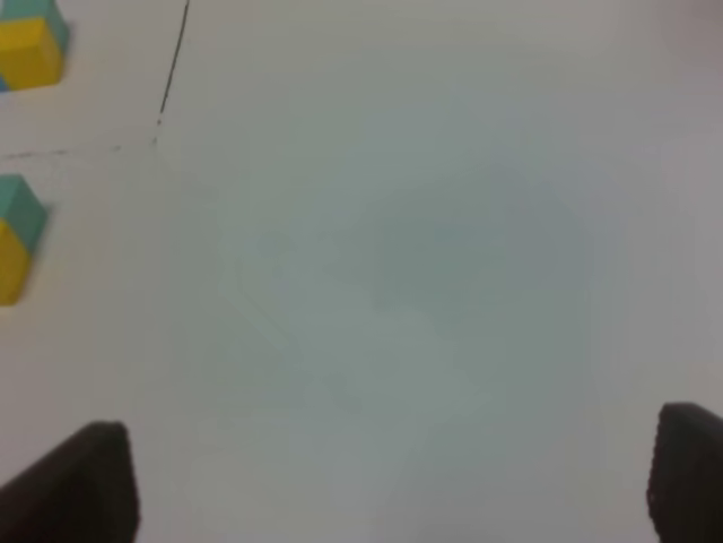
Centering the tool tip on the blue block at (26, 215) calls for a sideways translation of 8.9 inches left.
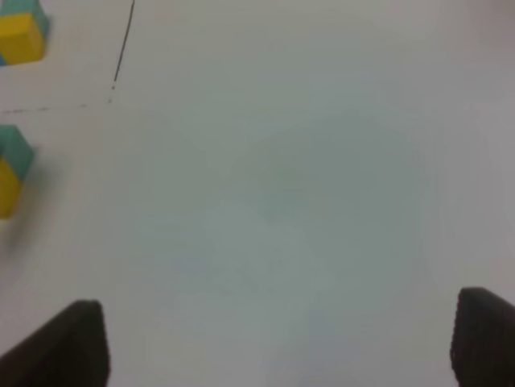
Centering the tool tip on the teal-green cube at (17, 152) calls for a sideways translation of 8.9 inches left.
